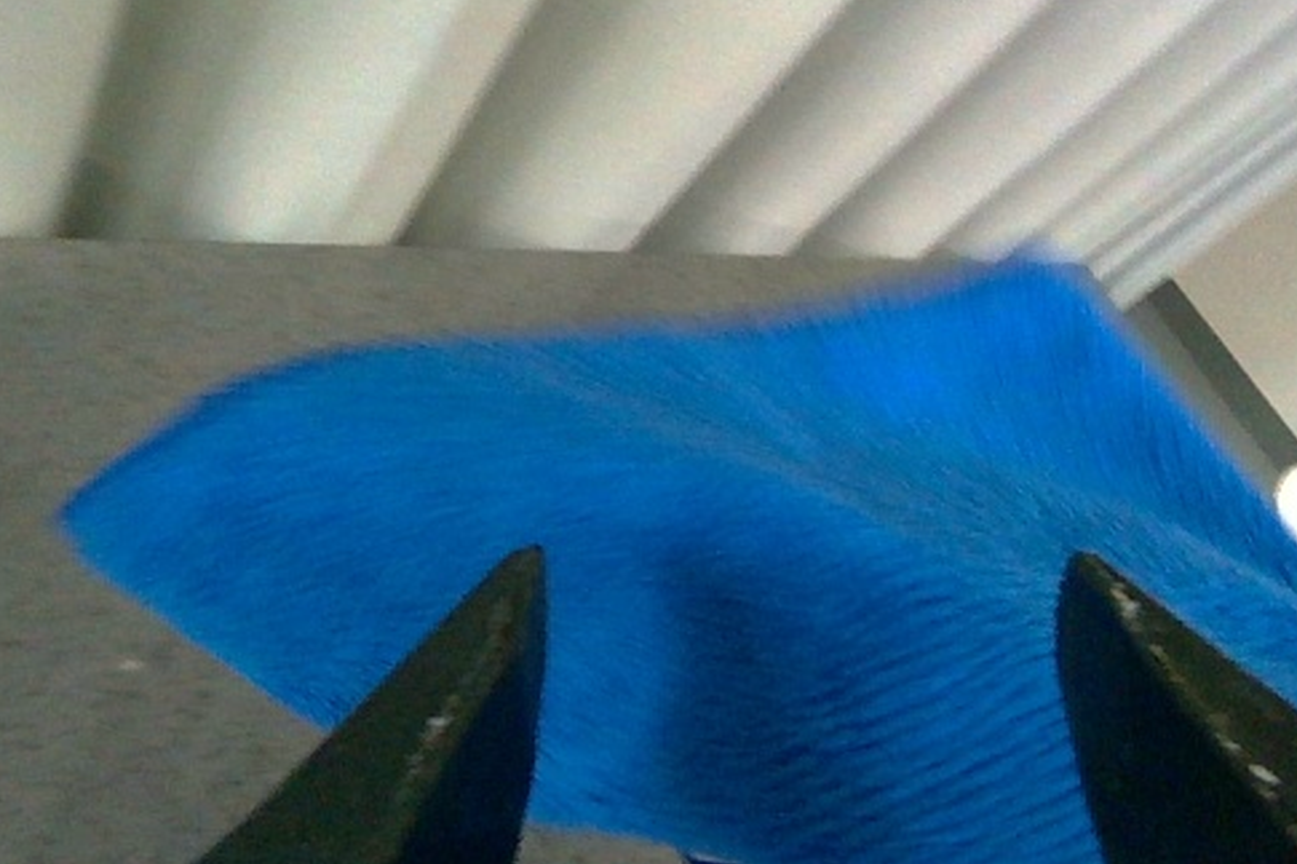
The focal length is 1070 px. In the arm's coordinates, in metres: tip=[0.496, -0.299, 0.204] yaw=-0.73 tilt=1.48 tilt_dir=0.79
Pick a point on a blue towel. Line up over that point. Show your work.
Blue towel: at (752, 659)
Where the gripper would land: (599, 784)
Error right in the picture ≈ 0.011 m
Error up in the picture ≈ 0.013 m
Picture right, in the arm's axes = (cos(yaw), sin(yaw)) = (cos(-0.73), sin(-0.73)) = (0.745, -0.667)
Picture up, in the arm's axes = (-sin(yaw), cos(yaw)) = (0.667, 0.745)
Move = error right × picture right + error up × picture up = 0.011 × (0.745, -0.667) + 0.013 × (0.667, 0.745) = (0.017, 0.002) m
New position = tip + move = (0.496, -0.299) + (0.017, 0.002) = (0.513, -0.297) m
Distance to move = √(0.017² + 0.002²) = 0.017 m
Lined up before the move (within 0.02 m)? 0.017 < 0.02, so yes
